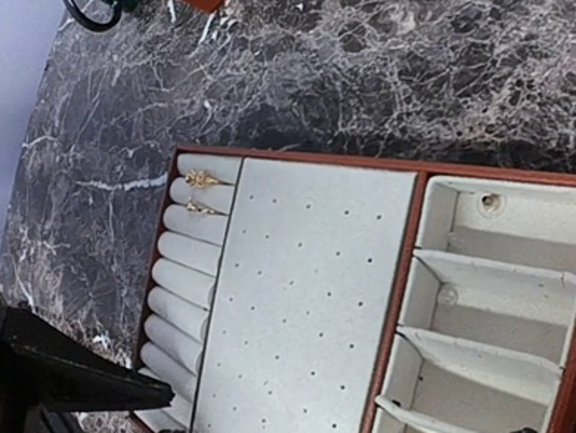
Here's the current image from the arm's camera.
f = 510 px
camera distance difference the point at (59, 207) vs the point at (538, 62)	30.4 centimeters
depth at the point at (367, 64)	20.9 centimeters
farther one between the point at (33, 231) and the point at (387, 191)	The point at (33, 231)
